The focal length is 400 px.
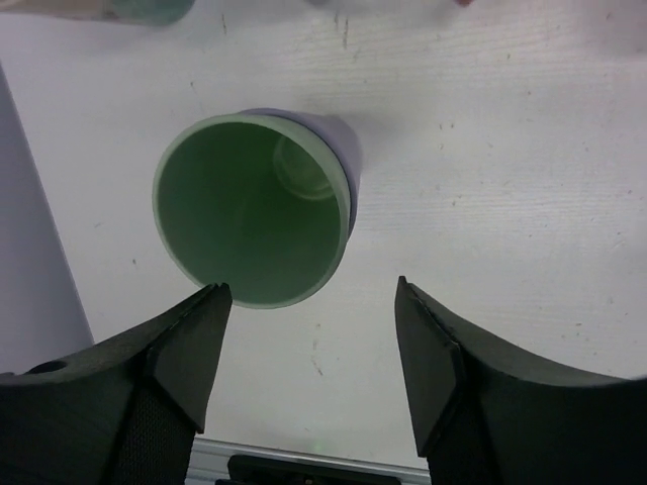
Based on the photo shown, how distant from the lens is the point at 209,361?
0.408 feet

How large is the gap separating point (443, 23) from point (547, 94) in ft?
0.277

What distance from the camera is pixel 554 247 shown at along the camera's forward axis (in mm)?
299

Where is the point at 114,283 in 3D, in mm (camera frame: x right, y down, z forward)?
(-224, 39, 407)

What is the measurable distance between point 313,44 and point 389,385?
305mm

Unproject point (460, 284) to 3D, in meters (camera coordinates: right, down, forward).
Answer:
(0.108, 0.032, 0.327)

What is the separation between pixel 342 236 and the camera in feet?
0.530

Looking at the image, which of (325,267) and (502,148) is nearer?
(325,267)

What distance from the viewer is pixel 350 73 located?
0.283 m

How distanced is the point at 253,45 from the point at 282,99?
0.141ft

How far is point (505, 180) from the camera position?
0.288 metres

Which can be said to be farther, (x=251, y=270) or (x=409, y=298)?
(x=251, y=270)

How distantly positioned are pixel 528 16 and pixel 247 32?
0.191 meters

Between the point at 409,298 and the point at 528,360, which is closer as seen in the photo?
the point at 528,360

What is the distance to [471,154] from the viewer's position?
0.286 meters

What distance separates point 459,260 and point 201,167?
0.218 metres

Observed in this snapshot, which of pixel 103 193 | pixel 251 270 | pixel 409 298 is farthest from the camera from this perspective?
pixel 103 193

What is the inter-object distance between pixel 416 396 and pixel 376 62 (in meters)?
0.237

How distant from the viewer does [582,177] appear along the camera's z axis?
277mm

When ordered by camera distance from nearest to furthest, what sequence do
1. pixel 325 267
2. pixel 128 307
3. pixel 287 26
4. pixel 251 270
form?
pixel 325 267 → pixel 251 270 → pixel 287 26 → pixel 128 307

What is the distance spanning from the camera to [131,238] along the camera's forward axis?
380 millimetres

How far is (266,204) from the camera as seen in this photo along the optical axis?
0.264 metres

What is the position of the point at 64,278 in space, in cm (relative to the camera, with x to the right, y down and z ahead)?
(-29.3, 3.6, 43.0)
